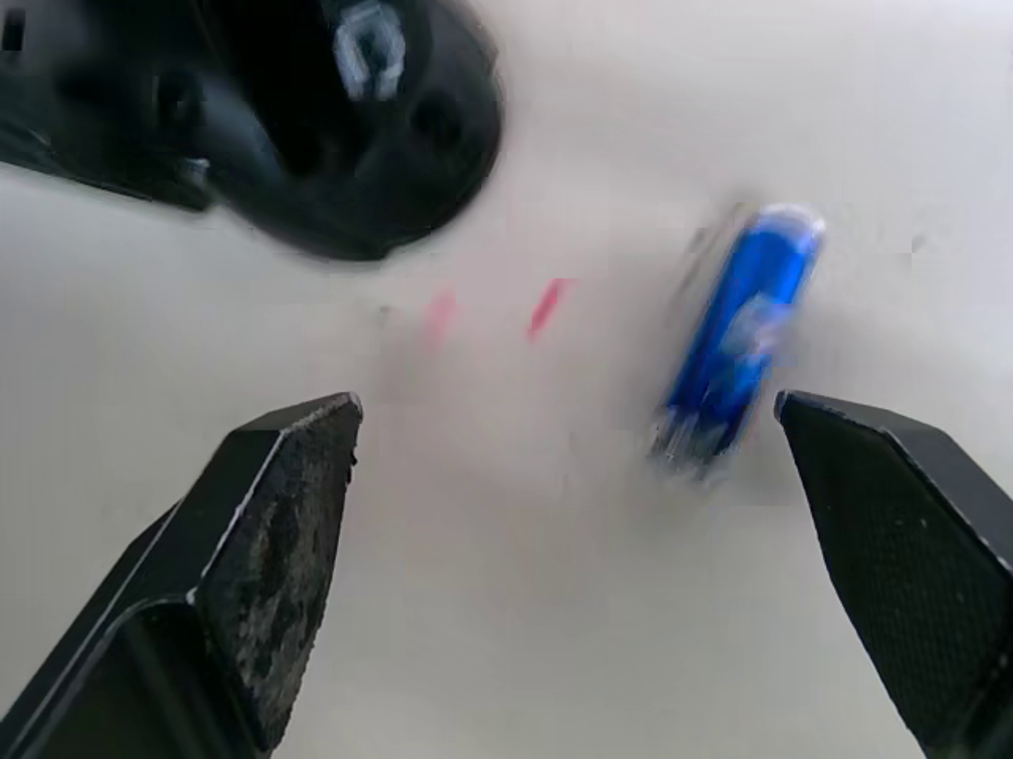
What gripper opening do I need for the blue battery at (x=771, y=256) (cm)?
1.4
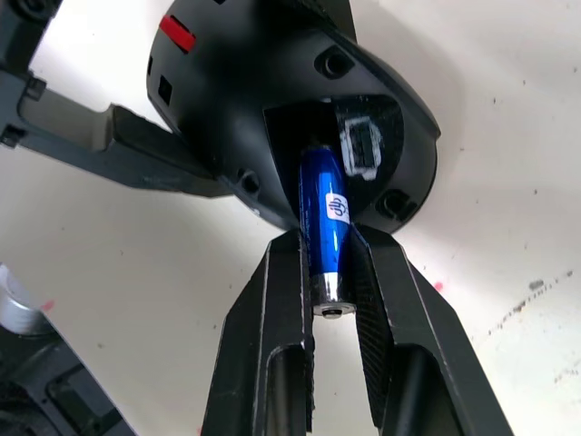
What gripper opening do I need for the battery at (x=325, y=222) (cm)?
1.3
